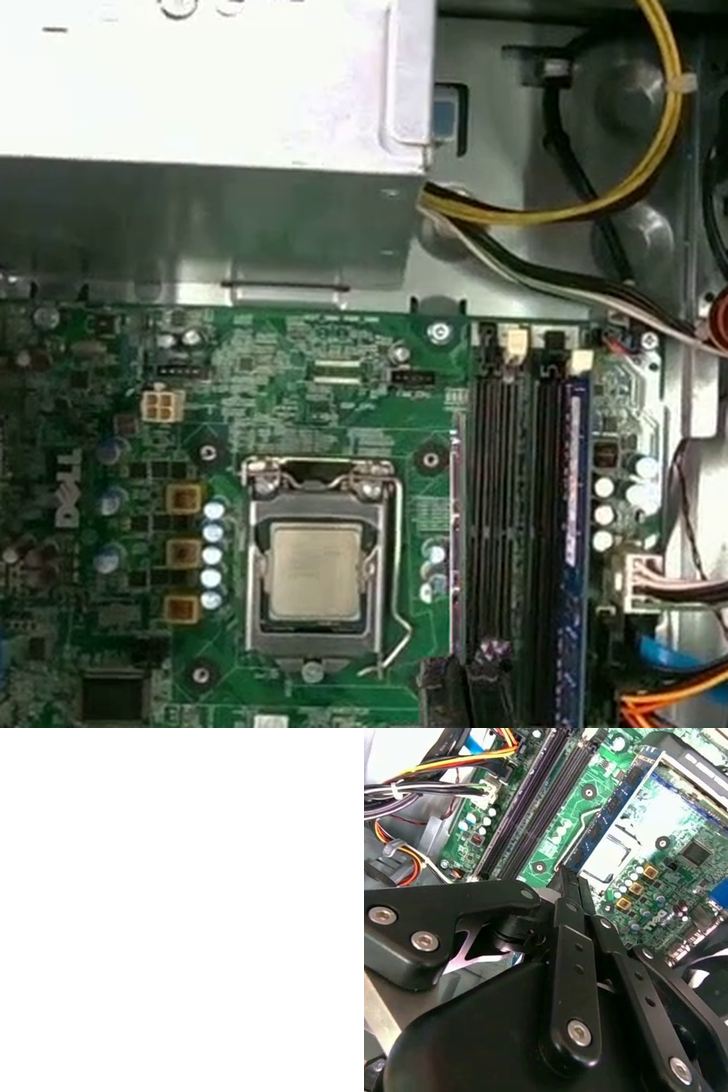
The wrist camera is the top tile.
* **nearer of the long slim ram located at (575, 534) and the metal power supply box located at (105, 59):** The metal power supply box.
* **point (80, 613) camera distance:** 26.6 centimetres.
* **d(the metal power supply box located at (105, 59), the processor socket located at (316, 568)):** 17.7 centimetres.
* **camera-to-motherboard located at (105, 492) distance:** 26.5 centimetres.
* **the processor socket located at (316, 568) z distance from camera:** 25.9 centimetres.
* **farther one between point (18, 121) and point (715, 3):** Point (715, 3).
